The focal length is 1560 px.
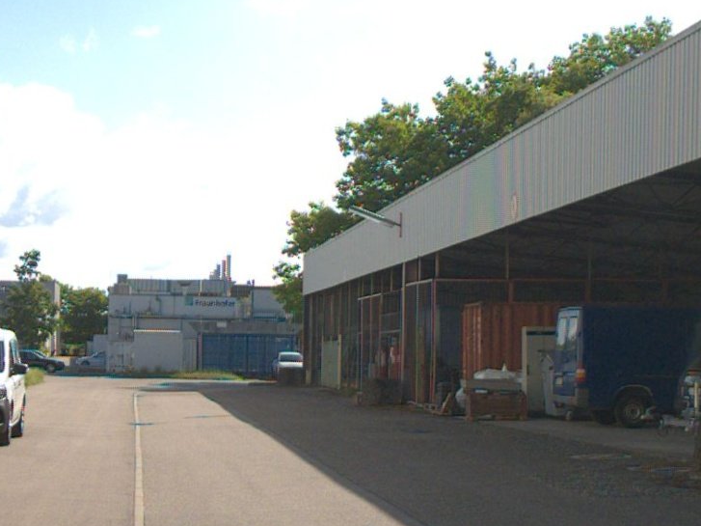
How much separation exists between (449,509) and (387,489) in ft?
7.74

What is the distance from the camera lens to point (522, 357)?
38527 mm

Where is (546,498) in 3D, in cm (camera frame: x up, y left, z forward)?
(-230, -200, 1625)

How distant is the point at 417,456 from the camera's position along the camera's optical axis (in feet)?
74.7

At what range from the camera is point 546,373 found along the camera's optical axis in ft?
116

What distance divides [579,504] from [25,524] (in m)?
5.51

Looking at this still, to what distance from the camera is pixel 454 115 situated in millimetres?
78199

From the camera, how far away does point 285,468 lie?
20364 millimetres

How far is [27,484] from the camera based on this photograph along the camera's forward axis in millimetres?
17743

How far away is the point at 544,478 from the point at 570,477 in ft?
0.97

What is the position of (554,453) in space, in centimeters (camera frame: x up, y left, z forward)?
(-268, -300, 2340)

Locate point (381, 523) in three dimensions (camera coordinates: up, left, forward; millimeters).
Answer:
(-2222, -278, 14012)

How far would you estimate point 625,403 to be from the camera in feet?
102

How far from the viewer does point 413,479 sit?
18662 mm

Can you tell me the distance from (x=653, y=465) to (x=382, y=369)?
102 ft

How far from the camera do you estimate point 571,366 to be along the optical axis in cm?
3161

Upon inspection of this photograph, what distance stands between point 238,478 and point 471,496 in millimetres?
3705

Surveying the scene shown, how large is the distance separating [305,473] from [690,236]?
29.4 m
